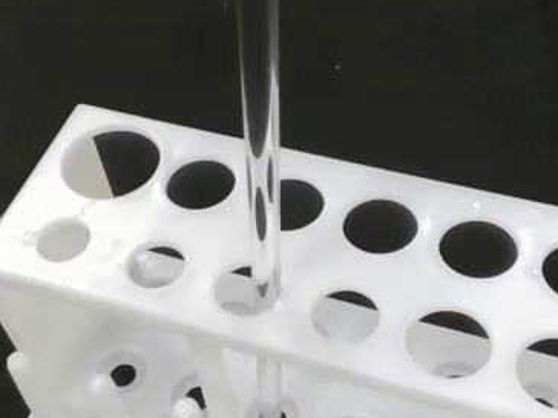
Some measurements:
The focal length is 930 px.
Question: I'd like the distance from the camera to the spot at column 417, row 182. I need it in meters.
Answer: 0.279 m or so.

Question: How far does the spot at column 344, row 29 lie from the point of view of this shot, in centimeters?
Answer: Its depth is about 45.7 cm.

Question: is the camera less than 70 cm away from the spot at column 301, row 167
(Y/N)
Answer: Y

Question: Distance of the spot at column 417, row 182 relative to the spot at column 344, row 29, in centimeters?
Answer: It's about 19.5 cm.

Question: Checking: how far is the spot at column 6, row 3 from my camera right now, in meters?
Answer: 0.487 m.

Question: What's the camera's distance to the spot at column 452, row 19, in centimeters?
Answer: Estimated at 45.6 cm.

